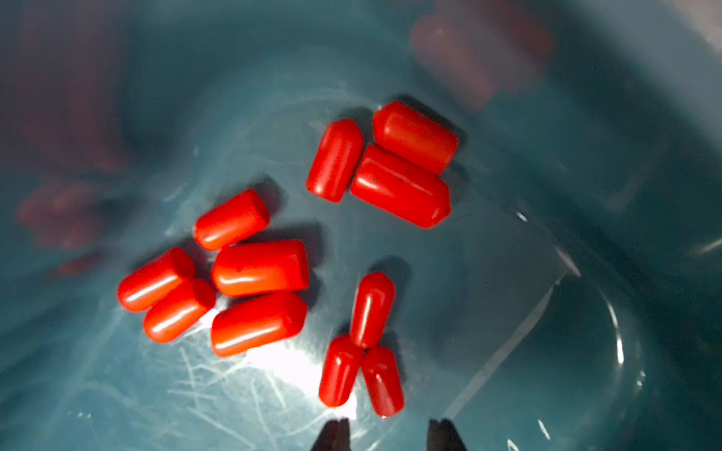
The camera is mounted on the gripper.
<question>How far from the camera would you say the spot at 295,279 is? Round it. Tell me briefly.</question>
<answer>Roughly 10 cm from the viewpoint.</answer>
<question>Find the depth of the red caps at 260,269. Round it. Answer in a sentence.</question>
<answer>It's about 9 cm away.</answer>
<question>Can you tell if the spot at 153,300 is more than 6 cm away from the camera?</question>
<answer>yes</answer>
<question>What's the distance to the spot at 415,272 from the camera position? Round it. Tell me briefly.</question>
<answer>About 10 cm.</answer>
<question>distance camera the spot at 469,311
Round it. Tell me briefly.</question>
<answer>Estimated at 10 cm.</answer>
<question>How far off is the spot at 523,292 from whoever took this picture? Round it. Answer in a sentence.</question>
<answer>The camera is 10 cm from the spot at 523,292.</answer>
